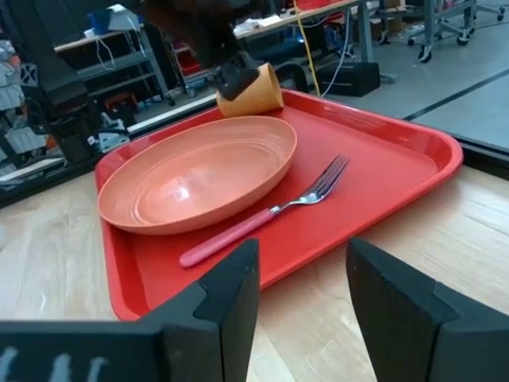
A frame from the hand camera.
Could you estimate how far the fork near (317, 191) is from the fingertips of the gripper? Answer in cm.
24.6
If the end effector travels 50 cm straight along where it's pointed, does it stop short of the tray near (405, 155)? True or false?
false
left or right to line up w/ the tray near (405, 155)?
right
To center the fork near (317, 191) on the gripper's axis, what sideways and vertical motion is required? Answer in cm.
right: 3.9, down: 6.6
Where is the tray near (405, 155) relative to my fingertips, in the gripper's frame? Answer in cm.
right: 13.9, down: 3.7, forward: 27.1
